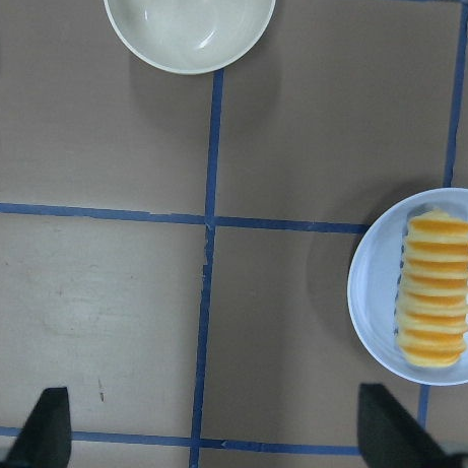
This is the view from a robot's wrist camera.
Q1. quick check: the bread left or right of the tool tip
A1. From the hand's current position, the bread is to the right.

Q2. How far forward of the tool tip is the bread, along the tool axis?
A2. For the fingertips to be even with the bread, the arm must advance 29.2 cm.

